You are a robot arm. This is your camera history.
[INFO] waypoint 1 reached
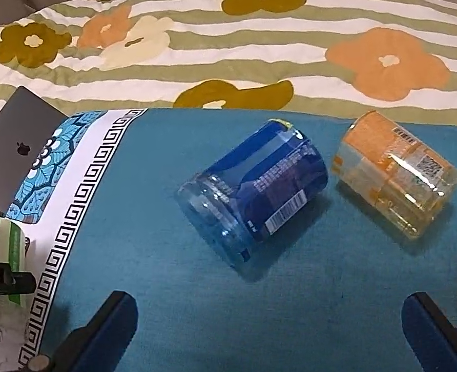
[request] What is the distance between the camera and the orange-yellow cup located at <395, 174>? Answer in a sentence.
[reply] The camera is 0.173 m from the orange-yellow cup located at <395, 174>.
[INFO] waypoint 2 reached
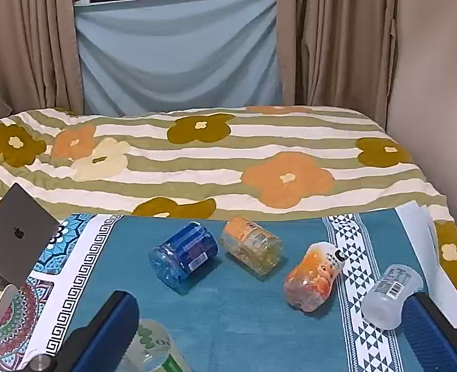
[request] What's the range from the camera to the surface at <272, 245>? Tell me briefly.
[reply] 0.426 m, roughly.
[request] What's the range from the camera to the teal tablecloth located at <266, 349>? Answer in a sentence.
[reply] It's 0.349 m away.
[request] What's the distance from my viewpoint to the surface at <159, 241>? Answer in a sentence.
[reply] That's 0.527 m.
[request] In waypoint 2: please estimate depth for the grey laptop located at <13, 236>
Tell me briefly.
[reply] About 0.723 m from the camera.
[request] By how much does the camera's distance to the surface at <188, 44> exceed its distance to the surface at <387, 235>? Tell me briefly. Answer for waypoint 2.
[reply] 1.028 m farther.
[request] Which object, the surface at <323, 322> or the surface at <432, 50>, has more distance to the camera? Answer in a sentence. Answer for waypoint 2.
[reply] The surface at <432, 50> lies farther out.
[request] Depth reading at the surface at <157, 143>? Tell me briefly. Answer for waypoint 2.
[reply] Around 1.187 m.
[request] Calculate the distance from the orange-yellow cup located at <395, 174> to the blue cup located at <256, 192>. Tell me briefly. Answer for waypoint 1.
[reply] Close to 0.086 m.
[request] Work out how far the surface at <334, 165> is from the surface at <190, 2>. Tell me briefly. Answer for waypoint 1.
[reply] Somewhere around 0.934 m.
